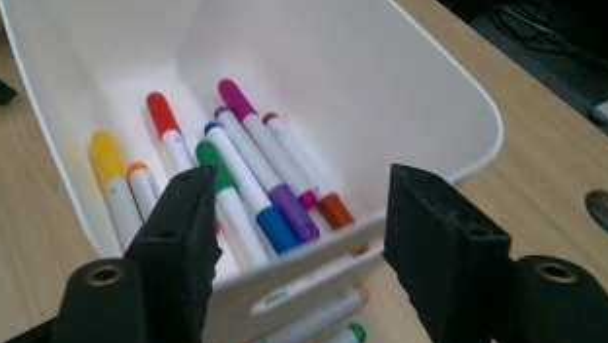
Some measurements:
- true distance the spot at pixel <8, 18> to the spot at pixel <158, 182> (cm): 15
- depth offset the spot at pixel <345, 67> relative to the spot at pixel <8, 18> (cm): 11
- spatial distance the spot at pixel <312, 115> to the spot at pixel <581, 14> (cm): 195
